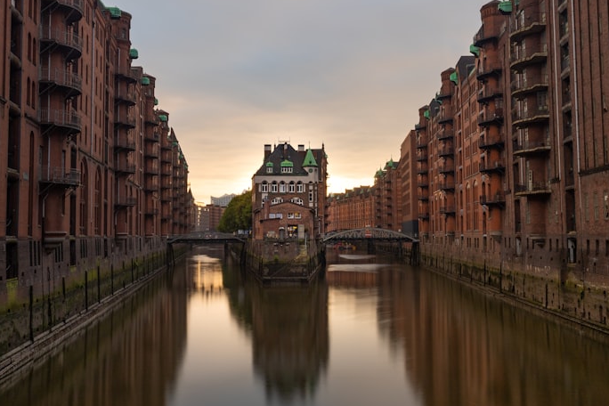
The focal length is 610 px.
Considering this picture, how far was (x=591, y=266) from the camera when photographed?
31272mm

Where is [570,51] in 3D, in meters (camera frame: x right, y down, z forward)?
(14.97, -8.56, 34.72)

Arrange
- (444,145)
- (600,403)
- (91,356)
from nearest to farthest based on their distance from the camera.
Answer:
(600,403), (91,356), (444,145)

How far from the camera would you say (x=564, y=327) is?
31504 mm

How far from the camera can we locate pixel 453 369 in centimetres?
2457

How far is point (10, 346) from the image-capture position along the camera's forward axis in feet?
76.0

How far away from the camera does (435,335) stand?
107 feet

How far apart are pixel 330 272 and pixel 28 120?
2060 inches

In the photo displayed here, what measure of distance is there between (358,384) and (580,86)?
2128cm

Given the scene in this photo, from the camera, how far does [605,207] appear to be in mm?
30398

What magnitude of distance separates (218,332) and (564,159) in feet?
73.6

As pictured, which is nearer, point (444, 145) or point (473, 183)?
point (473, 183)

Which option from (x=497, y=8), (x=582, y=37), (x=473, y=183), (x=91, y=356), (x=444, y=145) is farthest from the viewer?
(x=444, y=145)

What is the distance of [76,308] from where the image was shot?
34.5 metres

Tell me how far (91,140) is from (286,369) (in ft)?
84.4

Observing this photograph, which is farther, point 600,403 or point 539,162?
point 539,162

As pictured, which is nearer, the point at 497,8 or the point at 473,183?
the point at 497,8

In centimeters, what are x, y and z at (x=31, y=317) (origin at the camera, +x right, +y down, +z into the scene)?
(-1164, 487, 2604)

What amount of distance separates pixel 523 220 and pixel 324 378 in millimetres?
25007

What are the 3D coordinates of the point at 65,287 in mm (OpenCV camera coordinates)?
(-12825, 4508, 32765)

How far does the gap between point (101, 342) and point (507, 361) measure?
61.5 ft

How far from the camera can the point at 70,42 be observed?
31.3 m

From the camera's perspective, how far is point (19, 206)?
26572 millimetres
